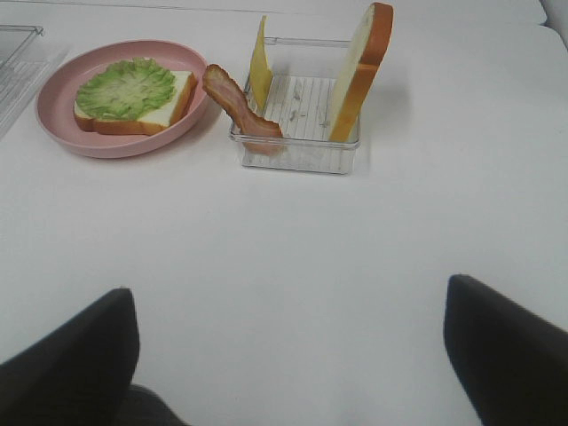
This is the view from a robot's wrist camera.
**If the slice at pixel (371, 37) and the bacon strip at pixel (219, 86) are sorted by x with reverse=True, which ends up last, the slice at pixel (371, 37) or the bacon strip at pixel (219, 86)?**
The bacon strip.

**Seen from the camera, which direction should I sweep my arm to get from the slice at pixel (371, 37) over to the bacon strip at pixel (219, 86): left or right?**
Left.

